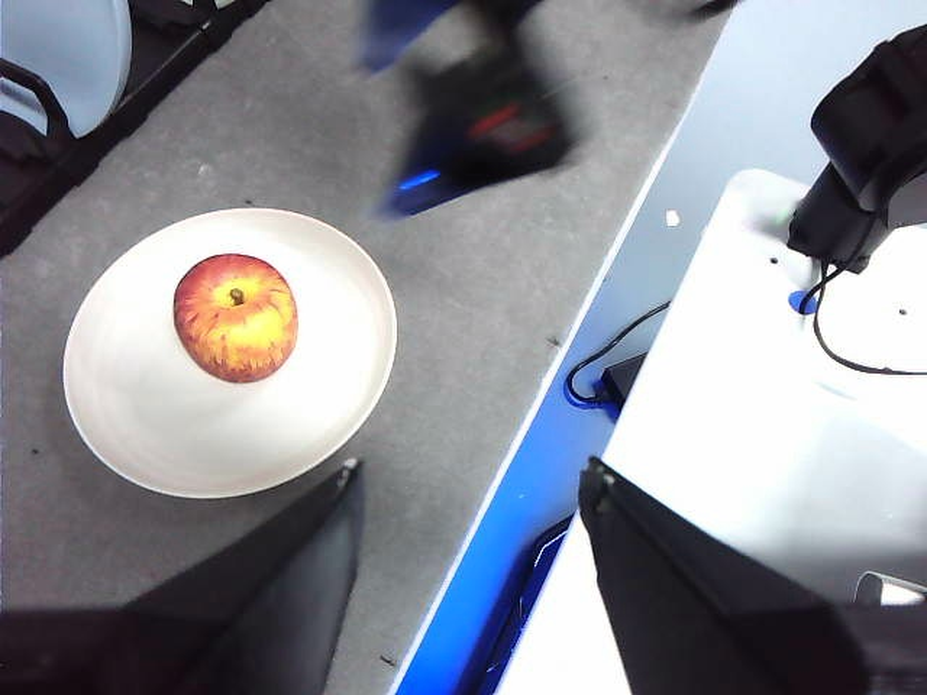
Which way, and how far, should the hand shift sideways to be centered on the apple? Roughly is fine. 14 centimeters to the left
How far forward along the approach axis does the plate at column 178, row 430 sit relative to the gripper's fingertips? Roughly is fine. 25 centimeters
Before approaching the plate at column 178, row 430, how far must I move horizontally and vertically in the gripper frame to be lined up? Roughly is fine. 18 centimeters to the left, 12 centimeters down
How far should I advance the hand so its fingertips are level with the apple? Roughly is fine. 25 centimeters
